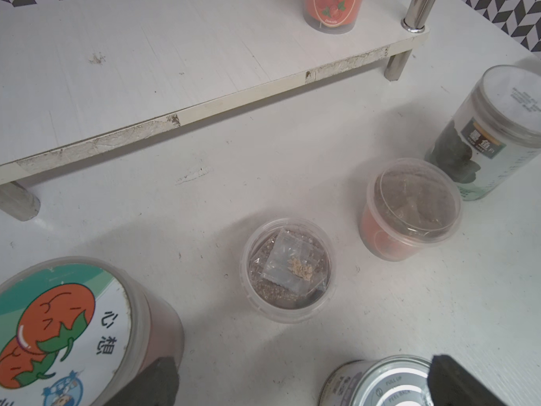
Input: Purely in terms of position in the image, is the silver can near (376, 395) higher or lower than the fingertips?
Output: In the image, the silver can near (376, 395) appears lower than the fingertips.
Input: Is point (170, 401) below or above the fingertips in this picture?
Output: In the picture, point (170, 401) is below the fingertips.
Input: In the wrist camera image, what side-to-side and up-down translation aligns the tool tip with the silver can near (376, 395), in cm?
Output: Aiming the tool tip at the silver can near (376, 395) without moving forward requires 4.5 cm right and 5.6 cm down.
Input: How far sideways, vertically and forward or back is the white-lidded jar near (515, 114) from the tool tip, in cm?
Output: The gripper-frame move from the fingertips to the white-lidded jar near (515, 114) is 19.1 cm right, 5.7 cm up and 17.5 cm forward.
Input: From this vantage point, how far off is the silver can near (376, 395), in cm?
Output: In this image, the depth of the silver can near (376, 395) is roughly 14.1 cm.
